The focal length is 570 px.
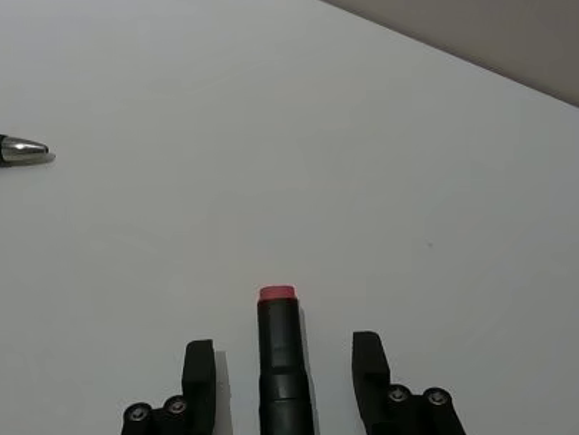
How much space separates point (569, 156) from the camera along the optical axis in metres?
0.230

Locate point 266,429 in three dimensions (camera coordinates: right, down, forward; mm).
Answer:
(-7, 64, 172)

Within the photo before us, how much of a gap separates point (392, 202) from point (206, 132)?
83 millimetres

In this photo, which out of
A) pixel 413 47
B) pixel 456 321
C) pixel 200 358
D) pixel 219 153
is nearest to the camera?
pixel 200 358

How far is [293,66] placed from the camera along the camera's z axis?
10.08 inches

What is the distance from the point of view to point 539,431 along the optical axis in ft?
0.597

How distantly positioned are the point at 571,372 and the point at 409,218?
0.075 meters

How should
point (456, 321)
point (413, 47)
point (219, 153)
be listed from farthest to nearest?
point (413, 47) → point (219, 153) → point (456, 321)

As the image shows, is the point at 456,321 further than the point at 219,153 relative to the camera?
No

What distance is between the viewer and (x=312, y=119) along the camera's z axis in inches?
9.51

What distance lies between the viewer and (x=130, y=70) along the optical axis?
0.845ft

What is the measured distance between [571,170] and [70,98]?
0.707ft

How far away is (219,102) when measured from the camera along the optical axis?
24.7 cm

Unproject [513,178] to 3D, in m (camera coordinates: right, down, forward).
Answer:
(0.089, -0.016, 0.226)

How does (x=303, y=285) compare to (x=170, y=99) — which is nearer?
(x=303, y=285)

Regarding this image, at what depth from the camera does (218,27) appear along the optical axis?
270 millimetres

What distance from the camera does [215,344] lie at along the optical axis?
19.5 cm

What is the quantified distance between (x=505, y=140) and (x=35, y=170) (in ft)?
0.642

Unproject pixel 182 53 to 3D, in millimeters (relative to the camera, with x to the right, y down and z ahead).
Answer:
(-51, -78, 262)

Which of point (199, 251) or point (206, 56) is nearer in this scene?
point (199, 251)

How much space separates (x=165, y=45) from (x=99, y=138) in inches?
2.35

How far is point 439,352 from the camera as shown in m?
0.194

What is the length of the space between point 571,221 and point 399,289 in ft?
0.239
